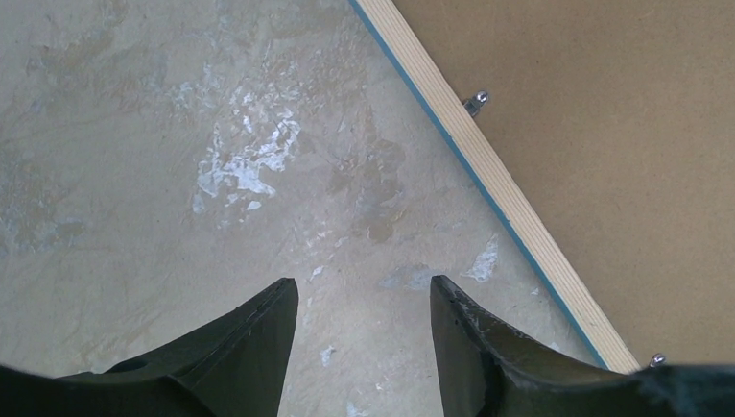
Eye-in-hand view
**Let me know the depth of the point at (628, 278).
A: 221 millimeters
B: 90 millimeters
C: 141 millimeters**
A

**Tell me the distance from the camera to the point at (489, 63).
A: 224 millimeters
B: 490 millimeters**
A

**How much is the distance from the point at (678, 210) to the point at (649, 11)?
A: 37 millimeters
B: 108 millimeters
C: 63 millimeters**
B

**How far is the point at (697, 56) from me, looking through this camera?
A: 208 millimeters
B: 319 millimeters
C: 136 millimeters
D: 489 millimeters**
A

